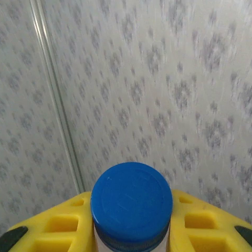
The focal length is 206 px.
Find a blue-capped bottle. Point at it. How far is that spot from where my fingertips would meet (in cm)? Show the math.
Where the fingertips would meet: pixel (130, 203), depth ≈ 9.3 cm
Blue-capped bottle: pixel (131, 204), depth ≈ 6.8 cm
Forward = object depth - fingertip depth = 6.8 - 9.3 = -2.5 cm
Right of the fingertips ≈ 0.0 cm
Down from the fingertips ≈ -1.0 cm
Straight-line distance = sqrt(forward^2 + right^2 + down^2) = sqrt((-2.5)^2 + 0.0^2 + (-1.0)^2) = 2.7 cm
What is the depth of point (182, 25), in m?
0.32
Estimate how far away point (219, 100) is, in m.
0.32
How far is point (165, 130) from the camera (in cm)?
41.8
